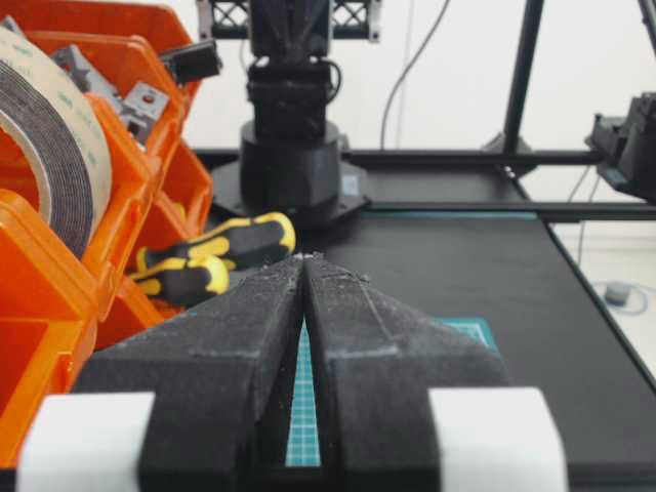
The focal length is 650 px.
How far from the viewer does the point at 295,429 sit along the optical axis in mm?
511

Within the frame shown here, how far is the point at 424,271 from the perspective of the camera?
27.93 inches

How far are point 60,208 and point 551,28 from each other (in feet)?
5.789

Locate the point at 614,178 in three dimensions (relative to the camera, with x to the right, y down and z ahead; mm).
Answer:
(395, -83, 860)

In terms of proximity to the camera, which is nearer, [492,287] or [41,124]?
[41,124]

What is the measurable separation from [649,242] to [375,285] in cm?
185.6

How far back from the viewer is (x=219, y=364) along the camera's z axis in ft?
0.275

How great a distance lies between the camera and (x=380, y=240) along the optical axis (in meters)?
0.762

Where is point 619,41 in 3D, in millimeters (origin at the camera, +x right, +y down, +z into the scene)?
(834, -550, 1778)

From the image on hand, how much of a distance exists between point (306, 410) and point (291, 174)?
0.318 meters

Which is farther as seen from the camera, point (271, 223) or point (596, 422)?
point (596, 422)

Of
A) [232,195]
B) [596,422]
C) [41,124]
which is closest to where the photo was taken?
[41,124]

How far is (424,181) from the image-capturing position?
2.964 ft

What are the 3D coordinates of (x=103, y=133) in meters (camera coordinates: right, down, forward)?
(-0.085, -0.043, 0.262)

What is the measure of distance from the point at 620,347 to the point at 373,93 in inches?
52.85

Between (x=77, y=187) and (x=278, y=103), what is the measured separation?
1.730 feet

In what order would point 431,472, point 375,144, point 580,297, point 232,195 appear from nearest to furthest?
point 431,472, point 580,297, point 232,195, point 375,144

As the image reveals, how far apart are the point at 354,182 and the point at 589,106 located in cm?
132.2

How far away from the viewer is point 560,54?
1789 mm

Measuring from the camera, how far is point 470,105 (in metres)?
1.891

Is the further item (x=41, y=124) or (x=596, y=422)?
(x=596, y=422)

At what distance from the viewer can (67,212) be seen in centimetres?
24.9

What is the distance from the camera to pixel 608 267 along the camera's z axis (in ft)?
6.814
